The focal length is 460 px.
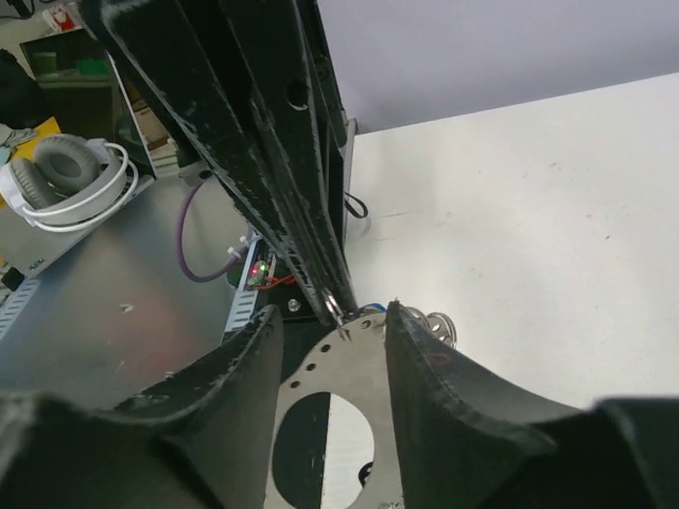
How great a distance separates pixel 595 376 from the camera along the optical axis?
0.356m

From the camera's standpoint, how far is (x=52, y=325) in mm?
583

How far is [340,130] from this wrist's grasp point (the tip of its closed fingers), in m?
0.097

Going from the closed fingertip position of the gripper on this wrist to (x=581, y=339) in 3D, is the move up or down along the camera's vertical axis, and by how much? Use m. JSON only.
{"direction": "down", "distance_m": 0.052}

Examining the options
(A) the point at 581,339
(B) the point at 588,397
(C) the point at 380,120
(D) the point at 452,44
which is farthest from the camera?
(C) the point at 380,120

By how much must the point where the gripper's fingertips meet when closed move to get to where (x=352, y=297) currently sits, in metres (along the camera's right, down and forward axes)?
(0.007, -0.003, 0.024)

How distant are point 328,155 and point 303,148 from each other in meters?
0.038

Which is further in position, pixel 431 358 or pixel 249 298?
pixel 249 298

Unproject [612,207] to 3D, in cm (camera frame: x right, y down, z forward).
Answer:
(28.5, -4.9, 47.5)

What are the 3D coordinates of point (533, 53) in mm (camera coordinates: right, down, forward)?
(285, -296, 673)

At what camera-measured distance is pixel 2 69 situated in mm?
2286

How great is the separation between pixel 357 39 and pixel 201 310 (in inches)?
17.81

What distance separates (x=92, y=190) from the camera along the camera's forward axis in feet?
2.241

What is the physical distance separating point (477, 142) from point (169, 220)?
1.498 ft

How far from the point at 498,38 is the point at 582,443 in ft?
2.423

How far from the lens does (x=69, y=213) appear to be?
671 mm

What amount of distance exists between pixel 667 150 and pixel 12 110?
2.861 meters

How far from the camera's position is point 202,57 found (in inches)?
5.56

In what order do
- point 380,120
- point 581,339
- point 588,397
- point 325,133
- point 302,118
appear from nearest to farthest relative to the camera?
point 302,118 < point 325,133 < point 588,397 < point 581,339 < point 380,120

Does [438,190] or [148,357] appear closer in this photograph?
[148,357]

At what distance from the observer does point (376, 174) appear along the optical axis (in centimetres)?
62.6

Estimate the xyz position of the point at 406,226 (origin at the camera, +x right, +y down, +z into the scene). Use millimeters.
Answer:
(79, -33, 536)

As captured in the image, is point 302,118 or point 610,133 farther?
point 610,133

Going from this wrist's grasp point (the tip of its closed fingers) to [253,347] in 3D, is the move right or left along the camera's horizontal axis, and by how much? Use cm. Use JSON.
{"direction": "left", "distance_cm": 1.8}

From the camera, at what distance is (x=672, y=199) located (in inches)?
18.17

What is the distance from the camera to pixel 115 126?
78.5 centimetres

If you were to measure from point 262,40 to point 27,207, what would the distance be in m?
0.705
